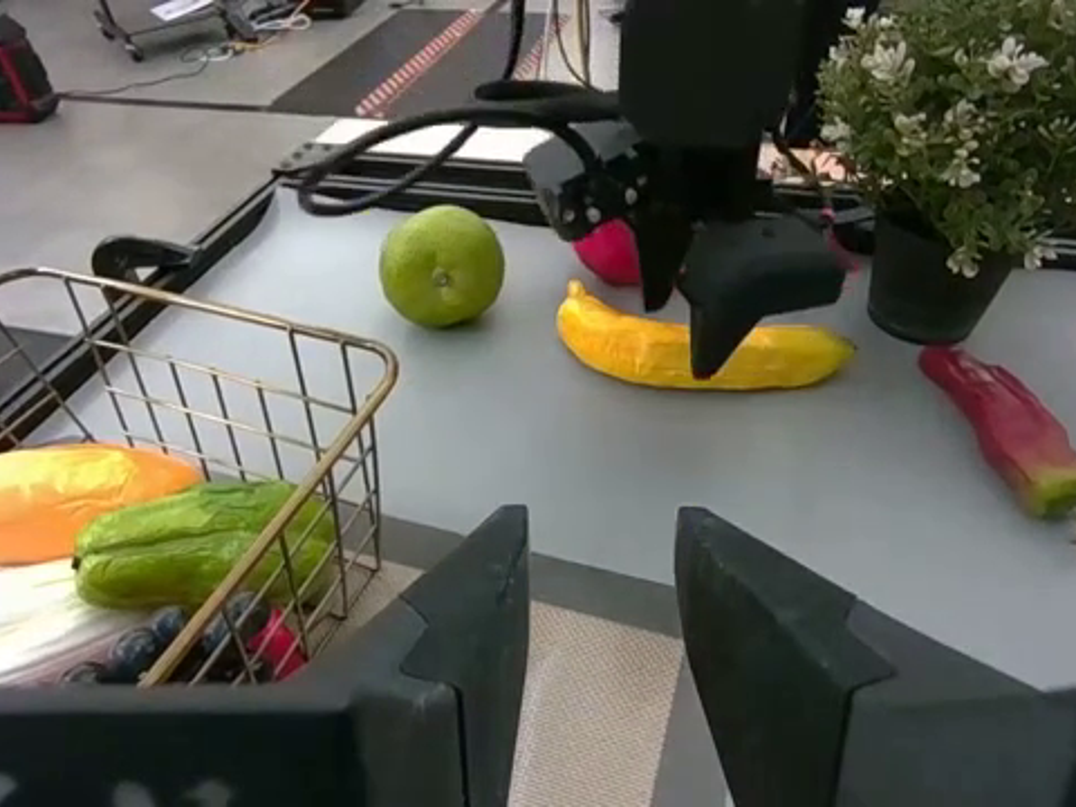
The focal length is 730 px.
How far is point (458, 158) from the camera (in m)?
0.647
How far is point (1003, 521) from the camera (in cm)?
34.6
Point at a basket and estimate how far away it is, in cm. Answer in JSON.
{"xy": [70, 359], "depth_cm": 46.5}
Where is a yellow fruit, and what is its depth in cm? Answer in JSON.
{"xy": [633, 348], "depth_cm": 41.8}
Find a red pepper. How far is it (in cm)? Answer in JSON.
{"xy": [1047, 471], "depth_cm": 33.3}
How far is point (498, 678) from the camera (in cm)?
7.5
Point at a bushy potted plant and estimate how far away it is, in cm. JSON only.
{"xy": [1007, 104], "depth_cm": 33.3}
